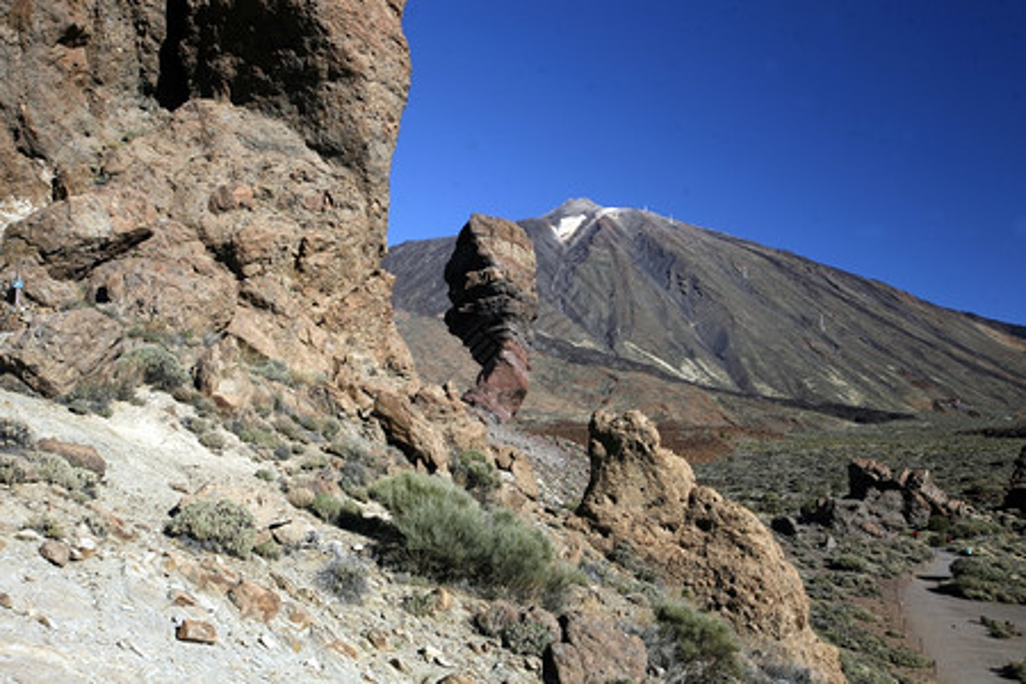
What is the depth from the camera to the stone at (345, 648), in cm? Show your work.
Edge pixels: (328, 642), (358, 657)
True size parallel to the image plane: about 20.3 cm
Size in pixels = sqrt((358 - 328)^2 + (657 - 642)^2) = 34 px
Focal length: about 710 px
Distance = focal length * true size / size in pixels = 710 * 20.3 / 34 = 423.9 cm
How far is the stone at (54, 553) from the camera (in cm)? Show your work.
Edge pixels: (38, 552), (71, 552)
True size parallel to the image plane: about 17.4 cm
Size in pixels = 71 - 38 = 33 px
Distance = focal length * true size / size in pixels = 710 * 17.4 / 33 = 374.4 cm
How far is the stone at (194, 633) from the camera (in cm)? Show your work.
Edge pixels: (175, 629), (217, 634)
True size parallel to the image plane: about 21.4 cm
Size in pixels = sqrt((217 - 175)^2 + (634 - 629)^2) = 42 px
Distance = focal length * true size / size in pixels = 710 * 21.4 / 42 = 361.8 cm
